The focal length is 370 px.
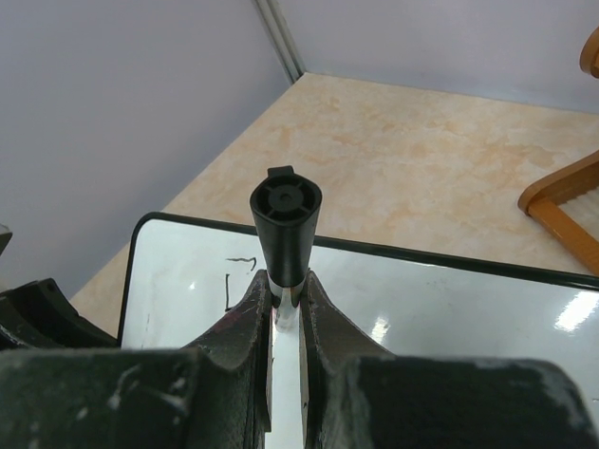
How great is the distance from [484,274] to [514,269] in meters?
0.01

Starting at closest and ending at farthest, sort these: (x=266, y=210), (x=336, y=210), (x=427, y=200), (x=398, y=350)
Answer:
(x=266, y=210)
(x=398, y=350)
(x=427, y=200)
(x=336, y=210)

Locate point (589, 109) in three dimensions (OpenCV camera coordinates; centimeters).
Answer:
(33.2, -13.2, 42.3)

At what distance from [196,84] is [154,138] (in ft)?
0.39

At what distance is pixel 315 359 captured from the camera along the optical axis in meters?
0.07

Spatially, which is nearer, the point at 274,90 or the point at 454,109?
the point at 454,109

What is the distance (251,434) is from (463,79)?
0.56 meters

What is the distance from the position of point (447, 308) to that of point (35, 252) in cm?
63.0

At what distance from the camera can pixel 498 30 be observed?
1.438 ft

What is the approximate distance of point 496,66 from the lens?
1.549 feet

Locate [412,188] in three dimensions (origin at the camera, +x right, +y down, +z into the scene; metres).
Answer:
(0.137, -0.044, 0.451)

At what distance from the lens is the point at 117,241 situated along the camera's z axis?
0.66m

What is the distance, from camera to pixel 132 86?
0.59 m

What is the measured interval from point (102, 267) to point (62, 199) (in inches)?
5.48

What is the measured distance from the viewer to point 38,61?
1.629ft

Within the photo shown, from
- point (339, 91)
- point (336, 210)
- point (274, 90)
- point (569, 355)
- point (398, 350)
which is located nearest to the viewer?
point (569, 355)

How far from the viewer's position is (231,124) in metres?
0.72

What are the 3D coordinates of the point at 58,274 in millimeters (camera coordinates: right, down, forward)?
(-401, 84, 612)

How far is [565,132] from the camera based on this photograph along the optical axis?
0.41 meters

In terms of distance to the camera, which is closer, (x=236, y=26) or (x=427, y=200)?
(x=427, y=200)

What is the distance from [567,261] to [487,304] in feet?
0.73

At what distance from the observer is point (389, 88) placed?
0.59 m

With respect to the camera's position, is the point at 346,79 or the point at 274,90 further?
the point at 274,90
